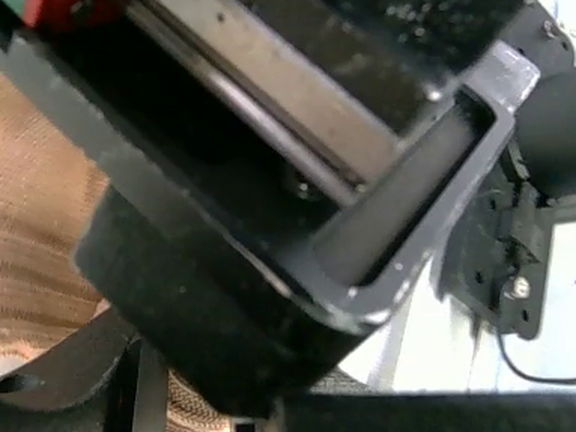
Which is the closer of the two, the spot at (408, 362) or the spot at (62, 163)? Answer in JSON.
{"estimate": "spot at (62, 163)"}
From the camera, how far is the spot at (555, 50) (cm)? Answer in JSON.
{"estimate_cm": 36.9}
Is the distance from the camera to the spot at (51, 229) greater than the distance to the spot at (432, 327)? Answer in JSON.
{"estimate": false}
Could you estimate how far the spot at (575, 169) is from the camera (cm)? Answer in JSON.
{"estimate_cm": 29.6}
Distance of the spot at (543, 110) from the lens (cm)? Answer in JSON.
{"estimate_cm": 29.9}
